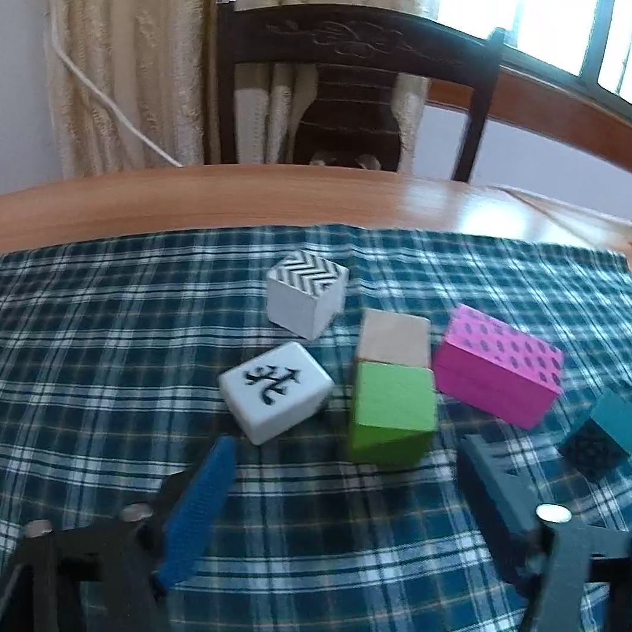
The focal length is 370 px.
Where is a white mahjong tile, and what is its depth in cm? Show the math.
Location: (275, 390)
Edge pixels: (232, 414), (320, 365)
Size in pixels = √((320 − 232)² + (414 − 365)²) = 101 px
True size ≈ 4.1 cm
Depth = focal length × true size ÷ size in pixels = 370 × 4.1 ÷ 101 = 15.0 cm
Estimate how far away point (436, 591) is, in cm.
10.9
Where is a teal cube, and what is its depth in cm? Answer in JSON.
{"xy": [604, 434], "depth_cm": 13.1}
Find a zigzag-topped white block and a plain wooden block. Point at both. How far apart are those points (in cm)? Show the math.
Zigzag-topped white block: at (307, 293), depth ≈ 17.0 cm
Plain wooden block: at (394, 336), depth ≈ 15.7 cm
Gap across the image ≈ 4.3 cm
Depth gap = 17.0 − 15.7 = 1.3 cm
Distance = √(gap across the image² + depth gap²) = √(4.3² + 1.3²) = 4.5 cm
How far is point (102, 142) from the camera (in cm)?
51.0
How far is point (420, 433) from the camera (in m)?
0.13
